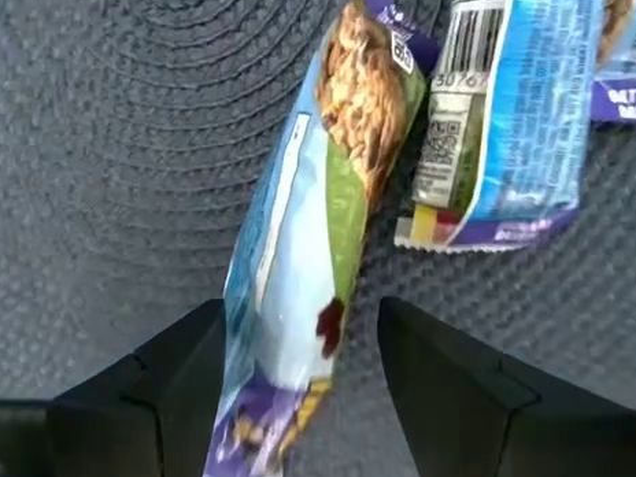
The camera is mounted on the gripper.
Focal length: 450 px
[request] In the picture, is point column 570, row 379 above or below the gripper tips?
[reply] Point column 570, row 379 appears below the gripper tips in the picture.
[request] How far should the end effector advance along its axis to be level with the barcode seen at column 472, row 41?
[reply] The axial distance from the jaws to the barcode seen at column 472, row 41 is 0.9cm.
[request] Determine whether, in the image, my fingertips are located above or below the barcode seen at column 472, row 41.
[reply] The fingertips appear below the barcode seen at column 472, row 41 in the image.
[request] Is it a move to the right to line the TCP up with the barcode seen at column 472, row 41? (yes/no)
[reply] Yes.
